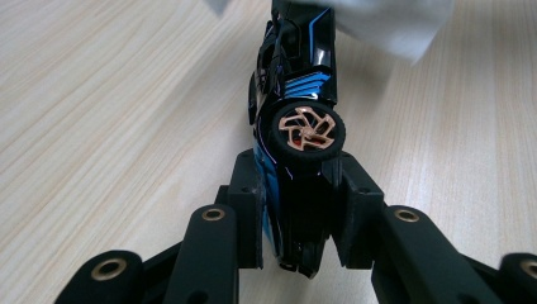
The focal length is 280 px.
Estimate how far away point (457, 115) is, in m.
0.161
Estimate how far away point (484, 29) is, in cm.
20.3
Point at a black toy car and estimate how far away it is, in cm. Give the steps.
Pixel: (299, 128)
Edges: (255, 142), (344, 133)
Size in pixels = √((344 - 255)² + (142 - 133)²) = 89 px
Real size ≈ 2.6 cm
Distance from the camera = focal length · real size / size in pixels = 280 · 2.6 / 89 = 8.2 cm
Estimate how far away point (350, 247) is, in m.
0.077
